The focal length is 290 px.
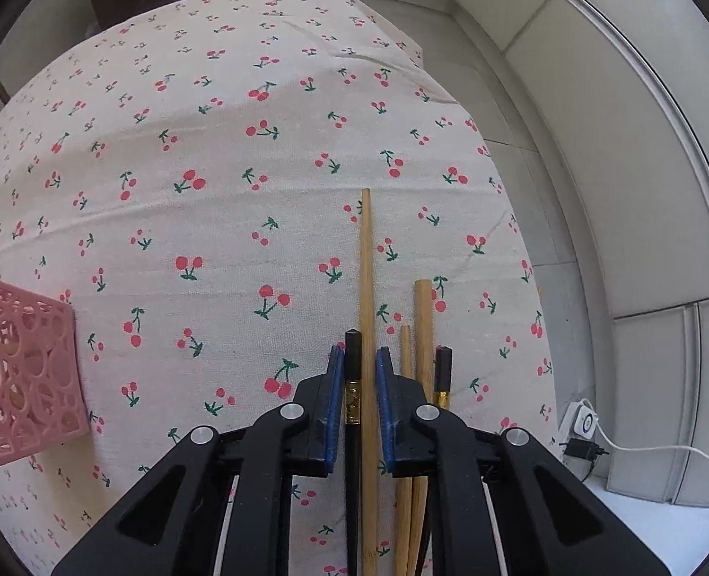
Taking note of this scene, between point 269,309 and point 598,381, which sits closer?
point 269,309

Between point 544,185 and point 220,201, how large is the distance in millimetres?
715

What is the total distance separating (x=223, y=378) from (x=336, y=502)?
80 millimetres

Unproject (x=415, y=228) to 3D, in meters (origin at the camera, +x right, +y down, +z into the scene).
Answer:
(0.032, -0.031, 0.150)

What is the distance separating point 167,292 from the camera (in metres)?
0.115

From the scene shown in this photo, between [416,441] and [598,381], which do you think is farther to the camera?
[598,381]

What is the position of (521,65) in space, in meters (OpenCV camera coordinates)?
(0.433, -0.584, 0.497)

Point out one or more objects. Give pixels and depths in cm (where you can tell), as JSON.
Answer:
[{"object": "pink perforated plastic basket", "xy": [29, 379]}, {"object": "black chopstick", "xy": [353, 393], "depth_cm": 11.9}, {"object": "bamboo chopstick", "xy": [367, 279], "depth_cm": 13.7}]

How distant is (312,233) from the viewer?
136 millimetres

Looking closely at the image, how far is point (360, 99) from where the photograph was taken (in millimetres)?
157

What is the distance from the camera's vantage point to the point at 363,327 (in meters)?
0.131

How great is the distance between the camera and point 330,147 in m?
0.147

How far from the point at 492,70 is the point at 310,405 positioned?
100.5 centimetres

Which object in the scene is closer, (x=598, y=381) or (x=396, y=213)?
(x=396, y=213)

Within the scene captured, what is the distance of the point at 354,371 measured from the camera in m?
0.122

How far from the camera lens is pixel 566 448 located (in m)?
0.415

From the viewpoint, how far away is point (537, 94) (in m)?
0.494

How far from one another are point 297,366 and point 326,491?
0.209ft
